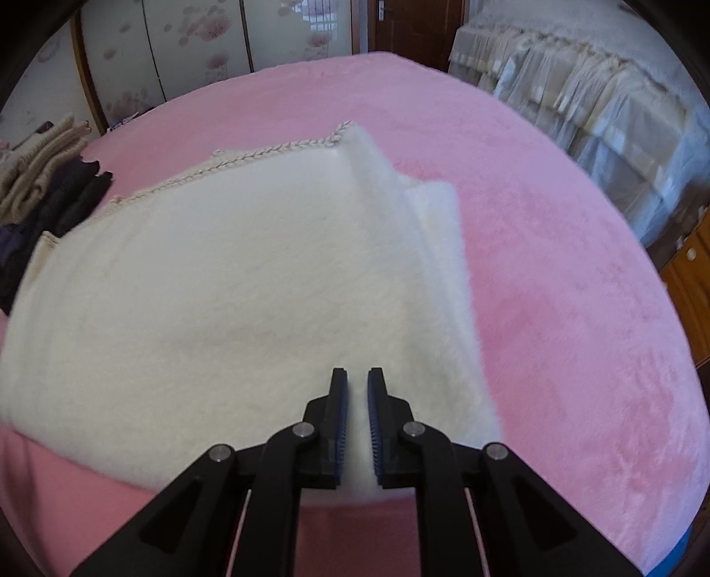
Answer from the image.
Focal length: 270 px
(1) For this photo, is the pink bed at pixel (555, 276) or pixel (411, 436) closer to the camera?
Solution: Pixel (411, 436).
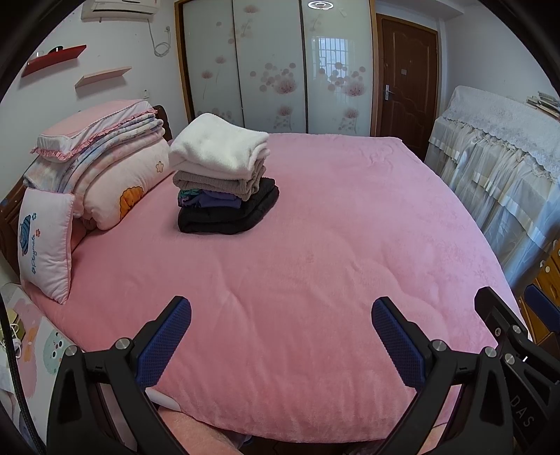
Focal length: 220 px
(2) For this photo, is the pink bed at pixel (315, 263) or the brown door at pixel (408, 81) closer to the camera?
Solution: The pink bed.
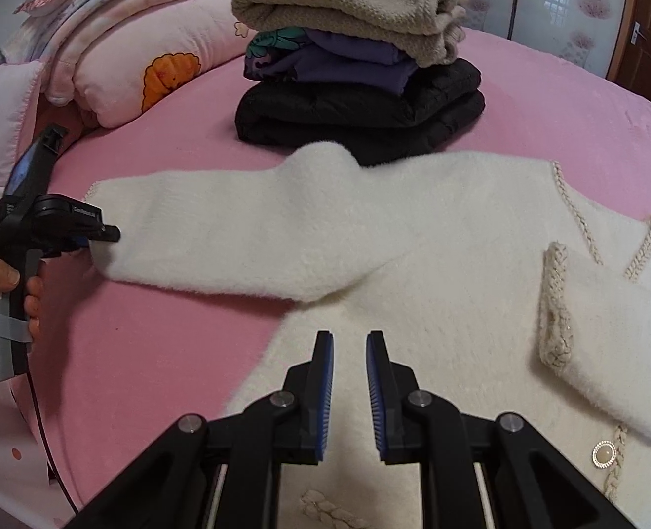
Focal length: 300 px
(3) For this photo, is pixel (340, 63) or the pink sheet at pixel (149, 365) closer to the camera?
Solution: The pink sheet at pixel (149, 365).
